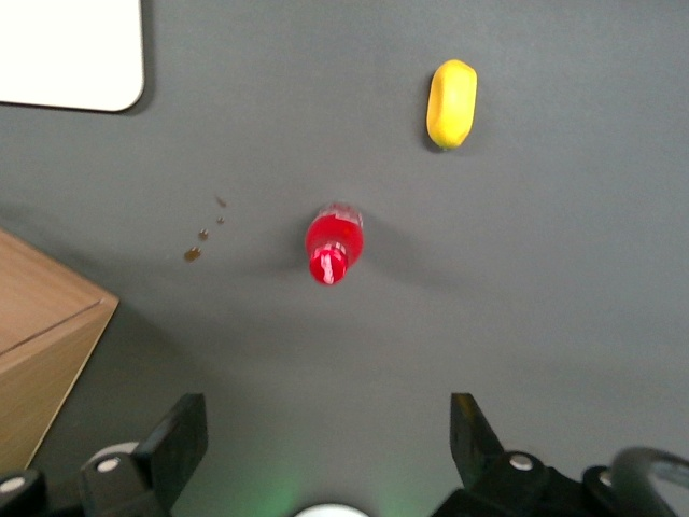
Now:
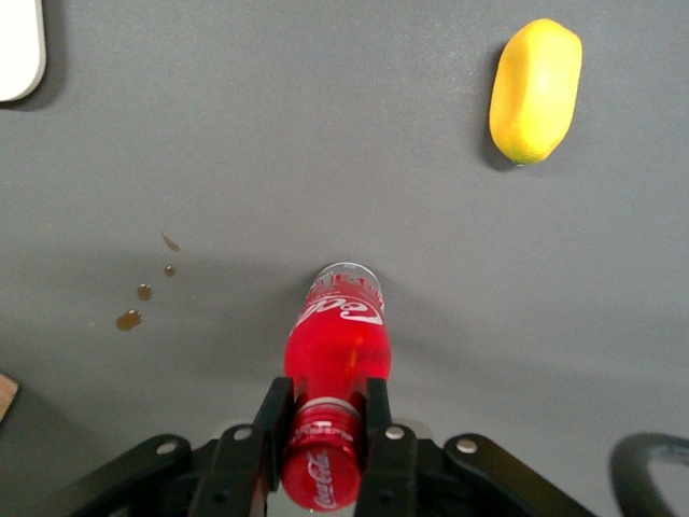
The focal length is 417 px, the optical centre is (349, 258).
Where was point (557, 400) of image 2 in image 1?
[478, 306]
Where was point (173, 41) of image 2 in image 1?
[224, 70]
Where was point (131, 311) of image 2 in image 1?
[194, 249]
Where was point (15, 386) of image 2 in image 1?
[116, 300]
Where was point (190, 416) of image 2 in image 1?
[232, 320]
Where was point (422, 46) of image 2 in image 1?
[383, 73]
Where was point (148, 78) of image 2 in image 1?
[207, 94]
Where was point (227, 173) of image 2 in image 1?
[259, 156]
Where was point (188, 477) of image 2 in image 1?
on the gripper
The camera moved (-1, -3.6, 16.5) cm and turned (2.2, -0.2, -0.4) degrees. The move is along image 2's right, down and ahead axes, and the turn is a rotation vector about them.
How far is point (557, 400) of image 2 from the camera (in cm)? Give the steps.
Match in image 1: (478, 306)
Lens distortion: small
With the camera's turn undone = (478, 306) rotated by (-2.2, 0.2, 0.4) degrees = (480, 323)
Disparity in x = 480 - 557 = -77 px
Pixels from centre = 480 - 349 = 131 px
Depth = (focal length × move right - pixels from centre × move ahead) / disparity = (417 × (-1) - 131 × 16.5) / (-77) = (-417 - 2161.5) / (-77) = -2578.5 / (-77) = 33.5 cm
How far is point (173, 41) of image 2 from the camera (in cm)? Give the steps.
Match in image 1: (224, 70)
Lens distortion: small
With the camera's turn undone = (224, 70) rotated by (-2.2, 0.2, 0.4) degrees = (229, 88)
Disparity in x = 229 - 173 = 56 px
Pixels from centre = 229 - 349 = -120 px
Depth = (focal length × move right - pixels from centre × move ahead) / disparity = (417 × (-1) - (-120) × 16.5) / 56 = (-417 - (-1980)) / 56 = 1563 / 56 = 27.9 cm
